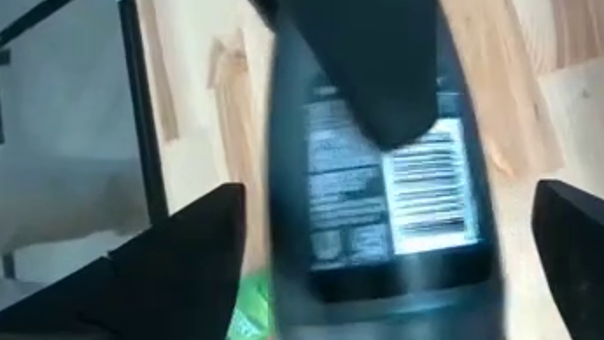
Prompt: the depth at the dark oblong tube located at <387, 183>? No need to be exact. Answer in a sentence.
Response: Its depth is about 9 cm.

Prompt: For pointing straight at the dark oblong tube located at <387, 183>, is the needed shift up or down in the camera frame? Answer in a sentence.
Response: Head up to aim at the dark oblong tube located at <387, 183>.

